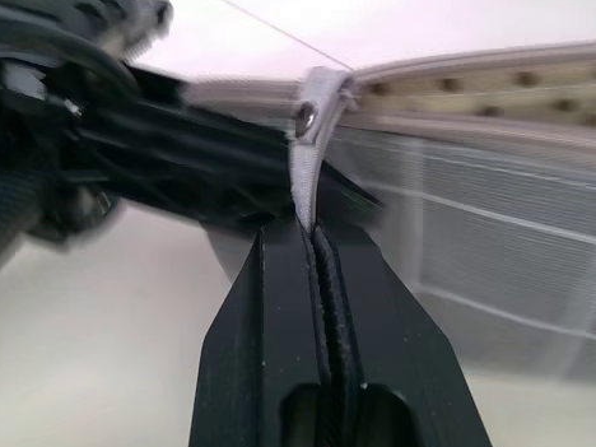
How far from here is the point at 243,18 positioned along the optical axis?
1.228ft

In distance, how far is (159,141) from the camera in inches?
4.26

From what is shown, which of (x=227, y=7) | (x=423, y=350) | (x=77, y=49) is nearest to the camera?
(x=423, y=350)

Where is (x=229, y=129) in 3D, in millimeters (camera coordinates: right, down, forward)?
(-14, -20, 105)

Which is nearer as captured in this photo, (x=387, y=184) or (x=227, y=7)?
(x=387, y=184)

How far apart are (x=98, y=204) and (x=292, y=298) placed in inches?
3.27

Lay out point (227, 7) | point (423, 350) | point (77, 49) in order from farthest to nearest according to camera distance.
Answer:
point (227, 7), point (77, 49), point (423, 350)

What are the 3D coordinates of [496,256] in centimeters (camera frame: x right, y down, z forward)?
(4.5, 0.7, 12.0)

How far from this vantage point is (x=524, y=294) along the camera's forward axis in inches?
5.09

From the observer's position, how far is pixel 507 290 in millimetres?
128

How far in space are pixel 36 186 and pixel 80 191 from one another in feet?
0.04

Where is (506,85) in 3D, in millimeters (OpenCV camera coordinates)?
(46, -30, 113)

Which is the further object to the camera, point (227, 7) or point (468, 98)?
point (227, 7)

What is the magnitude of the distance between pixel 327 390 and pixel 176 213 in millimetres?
70

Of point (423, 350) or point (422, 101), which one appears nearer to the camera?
point (423, 350)

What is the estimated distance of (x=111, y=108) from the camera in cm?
10.6

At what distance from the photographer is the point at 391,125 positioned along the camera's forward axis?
9.8cm

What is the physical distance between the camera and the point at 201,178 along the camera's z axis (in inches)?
4.39

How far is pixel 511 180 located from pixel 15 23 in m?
0.10

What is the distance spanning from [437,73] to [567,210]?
0.04 meters

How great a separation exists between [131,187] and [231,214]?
0.03 m

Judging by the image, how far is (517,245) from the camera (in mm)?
119

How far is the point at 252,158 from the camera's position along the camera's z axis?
0.336 feet
